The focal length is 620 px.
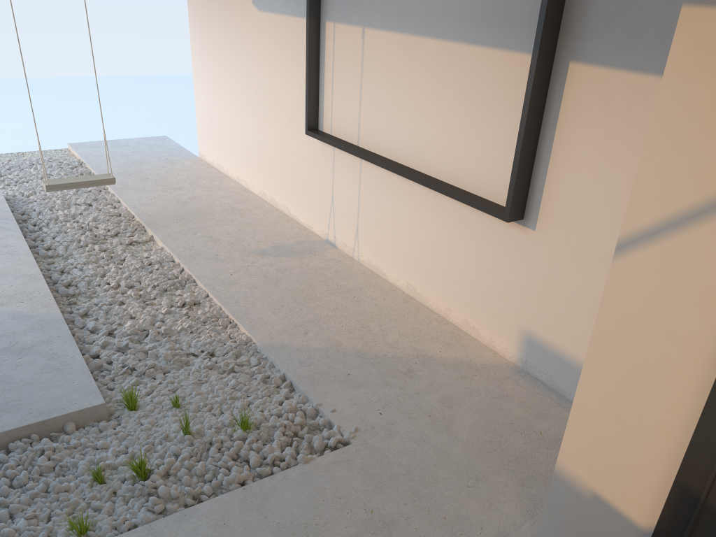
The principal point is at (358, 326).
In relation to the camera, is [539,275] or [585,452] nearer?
[585,452]

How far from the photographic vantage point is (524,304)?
10.1 feet

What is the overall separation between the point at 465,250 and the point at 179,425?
68.3 inches

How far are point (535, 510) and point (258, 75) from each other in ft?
13.1

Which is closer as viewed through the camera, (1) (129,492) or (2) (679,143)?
(2) (679,143)

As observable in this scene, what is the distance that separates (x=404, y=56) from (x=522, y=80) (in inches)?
34.3

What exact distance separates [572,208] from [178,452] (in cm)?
197

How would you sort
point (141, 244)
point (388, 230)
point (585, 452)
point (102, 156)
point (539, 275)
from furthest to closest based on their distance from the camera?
1. point (102, 156)
2. point (141, 244)
3. point (388, 230)
4. point (539, 275)
5. point (585, 452)

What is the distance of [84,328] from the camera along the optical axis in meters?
3.37

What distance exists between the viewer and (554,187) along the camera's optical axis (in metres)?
2.76

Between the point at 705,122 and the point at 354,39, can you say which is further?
the point at 354,39

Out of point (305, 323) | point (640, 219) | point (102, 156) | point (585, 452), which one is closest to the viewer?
point (640, 219)

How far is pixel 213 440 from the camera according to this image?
8.37ft

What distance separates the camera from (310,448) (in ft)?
8.61

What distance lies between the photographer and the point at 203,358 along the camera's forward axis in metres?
3.19

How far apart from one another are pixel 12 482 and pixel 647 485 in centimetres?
222

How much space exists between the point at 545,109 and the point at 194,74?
4.37m

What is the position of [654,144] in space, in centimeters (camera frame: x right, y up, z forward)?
(71, 44, 148)

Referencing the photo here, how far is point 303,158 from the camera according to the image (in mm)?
4607

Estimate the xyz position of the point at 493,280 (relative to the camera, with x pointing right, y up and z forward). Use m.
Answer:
(0.71, 0.24, 3.22)

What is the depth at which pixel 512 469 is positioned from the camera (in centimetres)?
253

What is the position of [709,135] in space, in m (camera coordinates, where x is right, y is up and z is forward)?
(0.78, 0.43, 1.37)

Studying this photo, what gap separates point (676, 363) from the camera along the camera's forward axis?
157 cm
